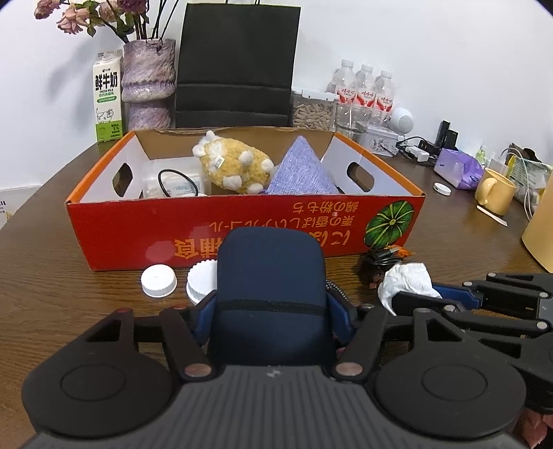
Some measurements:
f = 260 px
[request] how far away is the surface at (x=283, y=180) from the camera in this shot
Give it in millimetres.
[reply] 272 millimetres
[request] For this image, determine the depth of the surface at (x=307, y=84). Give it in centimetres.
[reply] 61.4 centimetres
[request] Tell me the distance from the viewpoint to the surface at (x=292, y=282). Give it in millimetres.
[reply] 143 millimetres
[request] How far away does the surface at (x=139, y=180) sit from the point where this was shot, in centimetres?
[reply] 30.5 centimetres
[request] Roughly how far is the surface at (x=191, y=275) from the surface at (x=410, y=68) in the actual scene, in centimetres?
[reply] 81.9 centimetres
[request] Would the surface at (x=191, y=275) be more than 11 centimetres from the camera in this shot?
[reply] yes
